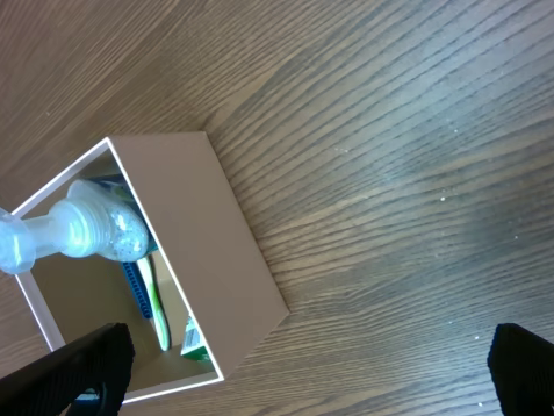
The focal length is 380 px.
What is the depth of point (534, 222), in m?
0.25
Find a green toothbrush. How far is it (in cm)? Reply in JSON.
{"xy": [163, 323], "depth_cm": 41.1}
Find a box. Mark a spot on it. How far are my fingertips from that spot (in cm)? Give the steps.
Where the fingertips would meet: at (304, 346), depth ~ 9.5 cm
Box: at (211, 262), depth ~ 29.0 cm
Ahead = object depth - fingertip depth = 29.0 - 9.5 = 19.5 cm
Right of the fingertips ~ -7.2 cm
Down from the fingertips ~ 0.7 cm
Distance = sqrt(ahead**2 + right**2 + down**2) = sqrt(19.5**2 + (-7.2)**2 + 0.7**2) = 20.8 cm
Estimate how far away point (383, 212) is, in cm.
29.4
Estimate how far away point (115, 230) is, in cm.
26.7
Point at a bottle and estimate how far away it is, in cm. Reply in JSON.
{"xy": [91, 226], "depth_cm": 25.5}
